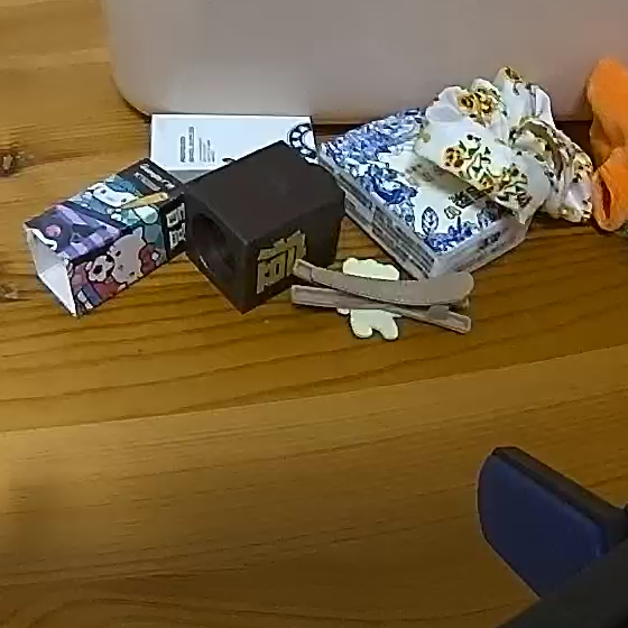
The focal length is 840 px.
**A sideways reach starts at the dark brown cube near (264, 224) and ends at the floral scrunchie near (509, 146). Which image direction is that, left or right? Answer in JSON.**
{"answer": "right"}

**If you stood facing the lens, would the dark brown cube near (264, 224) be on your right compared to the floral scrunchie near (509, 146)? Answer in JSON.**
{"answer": "yes"}

